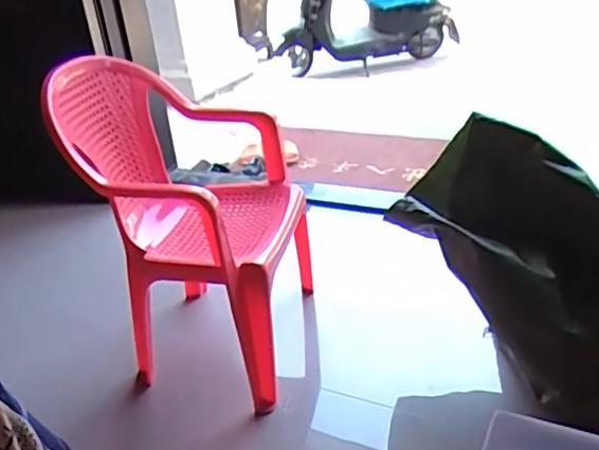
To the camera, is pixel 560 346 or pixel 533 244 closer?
pixel 560 346

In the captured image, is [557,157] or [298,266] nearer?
[557,157]

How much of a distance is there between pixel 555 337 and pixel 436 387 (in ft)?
2.28

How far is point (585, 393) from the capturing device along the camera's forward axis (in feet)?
3.61

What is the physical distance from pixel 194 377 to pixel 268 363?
63.5 centimetres

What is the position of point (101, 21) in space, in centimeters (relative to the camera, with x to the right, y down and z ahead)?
(-69.9, -71.5, 213.0)

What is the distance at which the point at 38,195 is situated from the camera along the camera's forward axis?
1965 millimetres

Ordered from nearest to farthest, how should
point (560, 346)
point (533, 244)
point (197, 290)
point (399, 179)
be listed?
point (560, 346) → point (533, 244) → point (197, 290) → point (399, 179)

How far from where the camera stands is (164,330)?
1793 millimetres

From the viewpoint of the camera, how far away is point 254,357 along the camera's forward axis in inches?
49.11

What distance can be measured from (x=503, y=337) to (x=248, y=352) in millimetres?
507

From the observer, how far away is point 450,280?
5.798 ft

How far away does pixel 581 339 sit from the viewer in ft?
3.46

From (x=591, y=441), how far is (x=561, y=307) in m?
0.64

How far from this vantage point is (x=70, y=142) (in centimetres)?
109.0

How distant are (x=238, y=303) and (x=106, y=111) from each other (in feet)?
1.74

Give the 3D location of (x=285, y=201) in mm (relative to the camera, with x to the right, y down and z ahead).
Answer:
(-35, -57, 1477)

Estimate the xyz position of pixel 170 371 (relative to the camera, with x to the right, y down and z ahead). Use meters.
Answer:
(-0.392, 0.445, 1.842)

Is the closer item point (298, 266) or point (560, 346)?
point (560, 346)

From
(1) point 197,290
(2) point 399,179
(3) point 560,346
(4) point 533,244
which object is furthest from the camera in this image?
(2) point 399,179

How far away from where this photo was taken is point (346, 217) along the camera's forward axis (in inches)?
86.55

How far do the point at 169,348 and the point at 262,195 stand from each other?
1.899 feet

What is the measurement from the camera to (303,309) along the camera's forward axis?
5.936 ft
